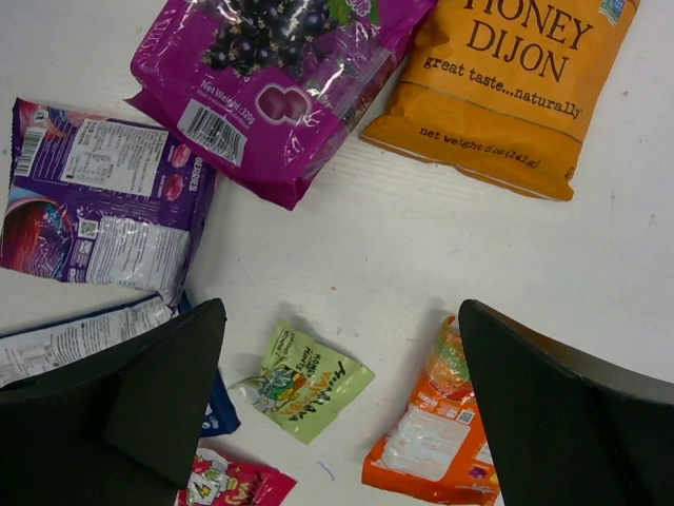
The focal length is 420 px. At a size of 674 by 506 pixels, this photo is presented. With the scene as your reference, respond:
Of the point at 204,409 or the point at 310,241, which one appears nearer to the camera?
the point at 204,409

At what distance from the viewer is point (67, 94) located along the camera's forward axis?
0.30 meters

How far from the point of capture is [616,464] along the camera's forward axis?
64 millimetres

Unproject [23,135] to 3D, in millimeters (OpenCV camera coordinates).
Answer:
(-223, -86, 284)

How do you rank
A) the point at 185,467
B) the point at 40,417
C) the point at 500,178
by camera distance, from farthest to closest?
1. the point at 500,178
2. the point at 185,467
3. the point at 40,417

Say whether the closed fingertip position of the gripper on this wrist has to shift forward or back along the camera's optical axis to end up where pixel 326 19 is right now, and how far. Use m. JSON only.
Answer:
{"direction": "forward", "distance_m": 0.086}

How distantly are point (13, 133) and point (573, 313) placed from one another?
0.46 m

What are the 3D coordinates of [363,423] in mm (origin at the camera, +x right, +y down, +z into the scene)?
(16, 145, 367)

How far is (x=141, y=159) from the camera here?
0.28 meters

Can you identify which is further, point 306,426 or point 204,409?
point 306,426

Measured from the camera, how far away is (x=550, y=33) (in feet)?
0.88

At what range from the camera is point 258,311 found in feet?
1.12

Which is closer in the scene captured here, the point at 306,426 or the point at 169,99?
the point at 169,99

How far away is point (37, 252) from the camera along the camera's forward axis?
0.888ft

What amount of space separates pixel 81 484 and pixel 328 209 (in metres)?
0.27

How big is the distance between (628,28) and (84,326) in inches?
18.22

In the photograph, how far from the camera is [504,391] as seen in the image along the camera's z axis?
0.357 ft

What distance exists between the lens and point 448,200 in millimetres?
333

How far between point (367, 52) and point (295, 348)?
0.696 ft

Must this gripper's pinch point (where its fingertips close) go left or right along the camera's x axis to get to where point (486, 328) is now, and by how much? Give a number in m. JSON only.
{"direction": "right", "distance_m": 0.044}

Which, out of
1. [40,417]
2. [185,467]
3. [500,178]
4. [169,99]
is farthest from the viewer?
[500,178]

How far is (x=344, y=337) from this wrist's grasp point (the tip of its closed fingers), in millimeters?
206

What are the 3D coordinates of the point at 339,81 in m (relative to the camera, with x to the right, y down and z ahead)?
(-0.004, -0.106, 0.247)

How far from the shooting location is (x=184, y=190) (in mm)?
284

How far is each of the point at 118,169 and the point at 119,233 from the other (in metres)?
0.04

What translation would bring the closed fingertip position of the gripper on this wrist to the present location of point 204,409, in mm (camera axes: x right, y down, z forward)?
(-42, 29, -21)

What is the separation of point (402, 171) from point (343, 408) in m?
0.21
